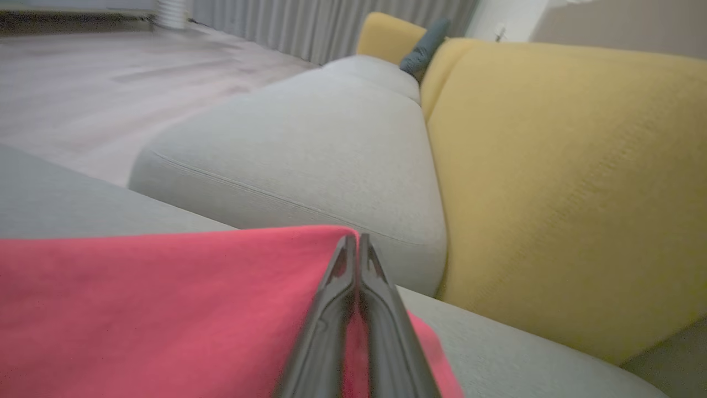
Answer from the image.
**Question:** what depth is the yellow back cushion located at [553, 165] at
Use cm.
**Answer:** 32.9 cm

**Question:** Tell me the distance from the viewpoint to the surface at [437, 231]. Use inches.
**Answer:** 18.9 in

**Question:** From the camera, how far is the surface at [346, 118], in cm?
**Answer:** 69.1 cm

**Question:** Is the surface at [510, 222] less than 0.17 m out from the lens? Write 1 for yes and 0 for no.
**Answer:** 0

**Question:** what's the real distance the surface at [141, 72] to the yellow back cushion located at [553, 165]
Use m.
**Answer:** 2.043 m

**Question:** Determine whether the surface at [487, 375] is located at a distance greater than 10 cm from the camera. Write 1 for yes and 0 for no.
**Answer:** 1

